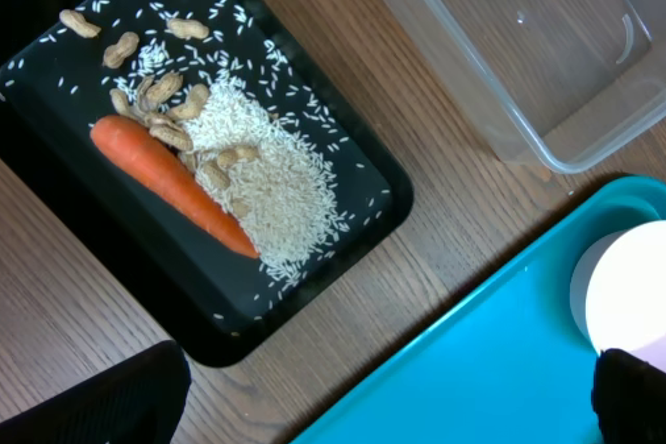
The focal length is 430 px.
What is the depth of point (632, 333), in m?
0.335
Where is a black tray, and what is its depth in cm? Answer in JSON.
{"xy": [76, 182], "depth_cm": 29.8}
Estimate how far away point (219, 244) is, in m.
0.310
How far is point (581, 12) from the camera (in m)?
0.332
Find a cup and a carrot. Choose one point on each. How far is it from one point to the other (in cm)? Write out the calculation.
Cup: pixel (656, 286), depth ~ 33.2 cm
Carrot: pixel (134, 152), depth ~ 27.9 cm
Offset in the image plane ~ 38.8 cm
Depth offset = 33.2 - 27.9 = 5.3 cm
Distance = sqrt(offset in the image plane**2 + depth offset**2) = sqrt(38.8**2 + 5.3**2) = 39.2 cm
